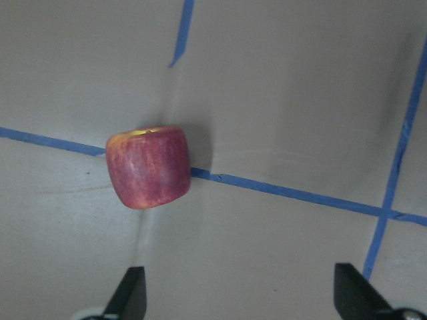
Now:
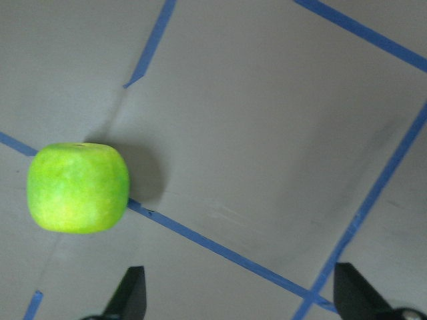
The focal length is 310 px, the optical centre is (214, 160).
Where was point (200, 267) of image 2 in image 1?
[277, 214]
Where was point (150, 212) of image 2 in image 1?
[219, 176]
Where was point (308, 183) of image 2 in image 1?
[354, 108]
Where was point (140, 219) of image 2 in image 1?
[211, 185]
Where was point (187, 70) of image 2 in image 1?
[222, 36]
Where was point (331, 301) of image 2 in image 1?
[404, 211]
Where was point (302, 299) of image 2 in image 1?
[377, 217]
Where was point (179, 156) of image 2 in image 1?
[233, 116]
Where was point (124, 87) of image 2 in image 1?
[169, 66]
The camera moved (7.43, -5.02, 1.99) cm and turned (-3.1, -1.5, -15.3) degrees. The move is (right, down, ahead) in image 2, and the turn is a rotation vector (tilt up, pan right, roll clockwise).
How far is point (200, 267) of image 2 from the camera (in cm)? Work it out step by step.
Match in image 1: (277, 214)
Lens distortion: small
With the camera's turn undone = (277, 214) rotated by (3.1, 1.5, 15.3) degrees = (271, 213)
Shift in x = 271 - 200 = 71 px
Pixels from centre = 271 - 214 = 57 px
Depth = (focal length * move right - pixels from centre * move ahead) / shift = (310 * 7.43 - 57 * 1.99) / 71 = (2303.3 - 113.43) / 71 = 2189.87 / 71 = 30.8 cm
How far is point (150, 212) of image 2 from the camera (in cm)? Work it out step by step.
Match in image 1: (219, 176)
Lens distortion: small
With the camera's turn undone = (219, 176) rotated by (3.1, 1.5, 15.3) degrees = (225, 161)
Shift in x = 225 - 150 = 75 px
Pixels from centre = 225 - 214 = 11 px
Depth = (focal length * move right - pixels from centre * move ahead) / shift = (310 * 7.43 - 11 * 1.99) / 75 = (2303.3 - 21.89) / 75 = 2281.41 / 75 = 30.4 cm
